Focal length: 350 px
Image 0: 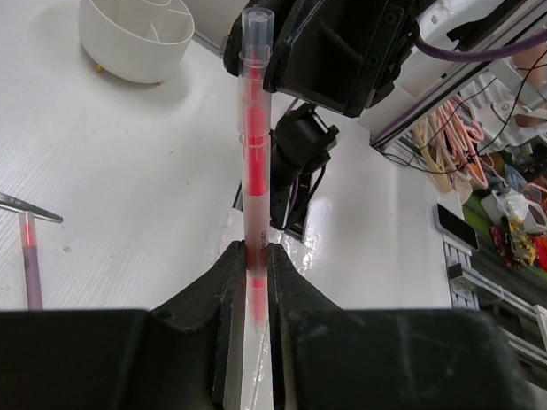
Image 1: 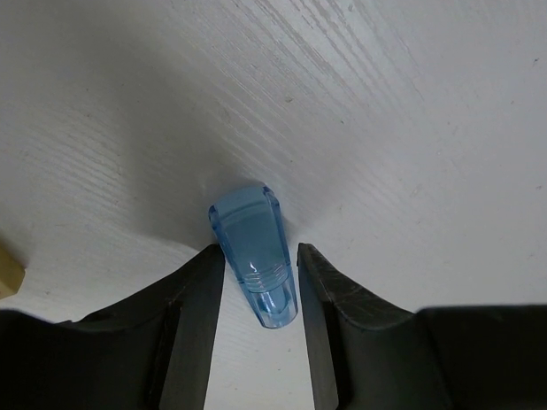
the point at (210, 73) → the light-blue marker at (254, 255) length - 6.7 centimetres
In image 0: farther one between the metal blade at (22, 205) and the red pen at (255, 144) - the metal blade
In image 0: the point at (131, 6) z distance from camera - 45.7 centimetres
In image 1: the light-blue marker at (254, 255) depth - 13.4 centimetres
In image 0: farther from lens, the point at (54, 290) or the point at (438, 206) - the point at (438, 206)
